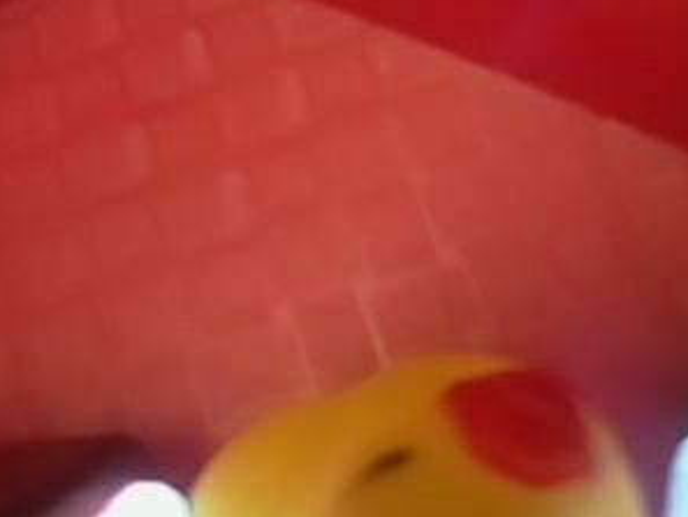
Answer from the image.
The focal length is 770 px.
### Kindly provide the distance between the surface at (209, 49) and the surface at (411, 84).
0.8 inches.

### Length of the straight line joining the surface at (211, 297) and the surface at (478, 325)?
1.0 inches.

### So how far away from us is the surface at (209, 49) in this picture?
3.1 inches.

